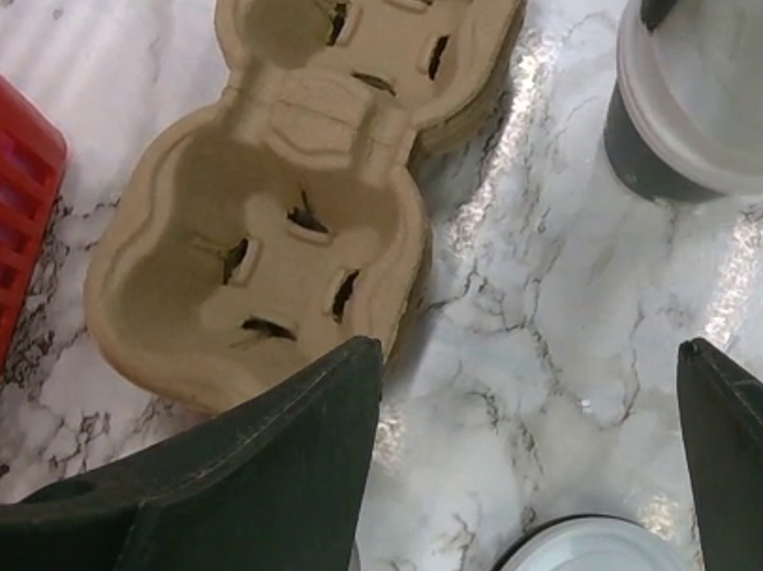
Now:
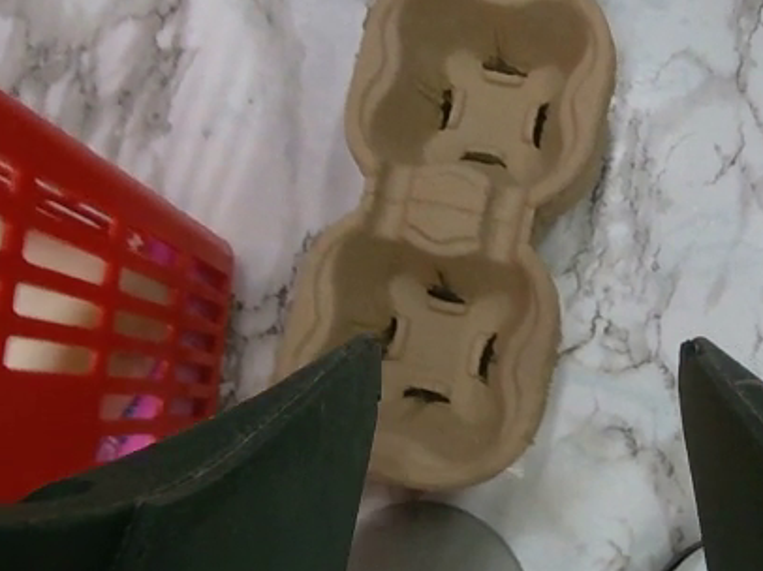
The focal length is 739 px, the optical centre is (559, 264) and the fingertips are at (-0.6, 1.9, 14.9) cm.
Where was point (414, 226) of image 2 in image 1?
[279, 131]
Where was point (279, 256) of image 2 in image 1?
[123, 161]
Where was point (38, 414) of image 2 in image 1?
out of view
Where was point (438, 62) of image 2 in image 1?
out of view
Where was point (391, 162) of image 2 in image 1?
[264, 60]
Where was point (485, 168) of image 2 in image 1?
[371, 88]
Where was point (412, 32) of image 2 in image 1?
out of view
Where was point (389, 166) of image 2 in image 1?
[261, 63]
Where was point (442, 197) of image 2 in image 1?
[315, 104]
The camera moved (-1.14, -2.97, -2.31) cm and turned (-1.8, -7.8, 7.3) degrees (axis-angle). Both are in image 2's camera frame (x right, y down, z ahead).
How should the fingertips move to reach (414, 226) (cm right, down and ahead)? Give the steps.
Same point in image 1: (279, 131)
Lens distortion: small
Corrected for the turn = (279, 131) rotated by (1.8, 7.8, -7.3) degrees = (372, 142)
Disparity in y = 142 − 226 = -84 px
Pixels from centre = 142 − 264 = -122 px
Depth = (focal length × move down − pixels from centre × move ahead) / disparity = (739 × (-2.97) − (-122) × (-2.31)) / (-84) = (-2194.83 − 281.82) / (-84) = -2476.65 / (-84) = 29.5 cm
Right of the camera = (x − centre x) × depth / focal length = (414 − 559) × 29.5 / 739 = -5.8 cm
Down from the camera = (y − centre y) × depth / focal length = (226 − 264) × 29.5 / 739 = -1.5 cm
Offset = (right, down, depth) − fingertips = (-5.8, -1.5, 29.5) − (-0.6, 1.9, 14.9) = (-5.2, -3.4, 14.6) cm
Between the fingers? no
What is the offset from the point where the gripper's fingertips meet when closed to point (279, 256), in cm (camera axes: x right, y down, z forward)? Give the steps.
Same point in image 1: (123, 161)
Lens distortion: small
Corrected for the turn = (123, 161) rotated by (1.8, 7.8, -7.3) degrees = (238, 192)
Disparity in y = 192 − 256 = -64 px
Pixels from centre = 192 − 264 = -72 px
Depth = (focal length × move down − pixels from centre × move ahead) / disparity = (739 × (-2.97) − (-72) × (-2.31)) / (-64) = (-2194.83 − 166.32) / (-64) = -2361.15 / (-64) = 36.9 cm
Right of the camera = (x − centre x) × depth / focal length = (279 − 559) × 36.9 / 739 = -14.0 cm
Down from the camera = (y − centre y) × depth / focal length = (256 − 264) × 36.9 / 739 = -0.4 cm
Offset = (right, down, depth) − fingertips = (-14.0, -0.4, 36.9) − (-0.6, 1.9, 14.9) = (-13.4, -2.3, 22.0) cm
Between the fingers? no
